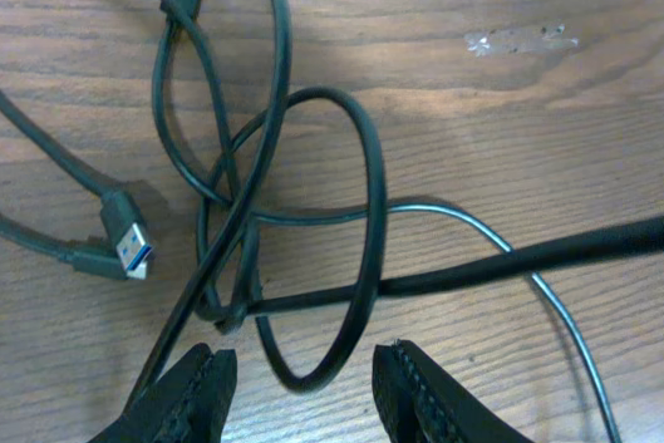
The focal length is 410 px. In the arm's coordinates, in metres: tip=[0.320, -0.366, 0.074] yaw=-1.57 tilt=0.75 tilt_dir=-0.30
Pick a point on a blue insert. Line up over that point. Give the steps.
Blue insert: pixel (139, 256)
Going straight down, the gripper lands at: (250, 352)
Offset right in the image ≈ -0.046 m
Offset up in the image ≈ 0.035 m
Image right, in the arm's axes = (cos(yaw), sin(yaw)) = (cos(-1.57), sin(-1.57)) = (0.001, -1.000)
Image up, in the arm's axes = (-sin(yaw), cos(yaw)) = (1.000, 0.001)
Move = offset right × image right + offset up × image up = -0.046 × (0.001, -1.000) + 0.035 × (1.000, 0.001) = (0.035, 0.046) m
Goal = tip + move = (0.320, -0.366) + (0.035, 0.046) = (0.355, -0.320) m
Length of the move = √(0.035² + 0.046²) = 0.058 m
Lined up before the move (within 0.02 m)? 0.058 ≥ 0.02, so no
